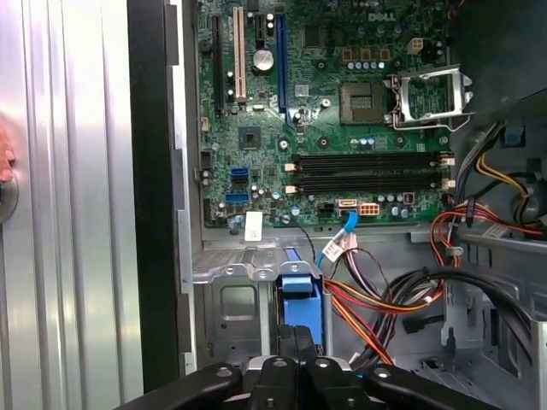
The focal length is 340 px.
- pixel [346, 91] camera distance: 32.8 cm
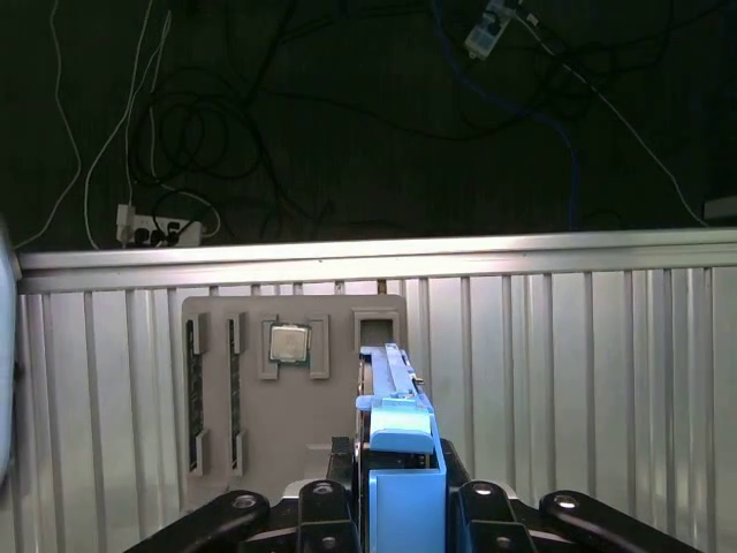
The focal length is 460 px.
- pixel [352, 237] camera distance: 127.0 cm
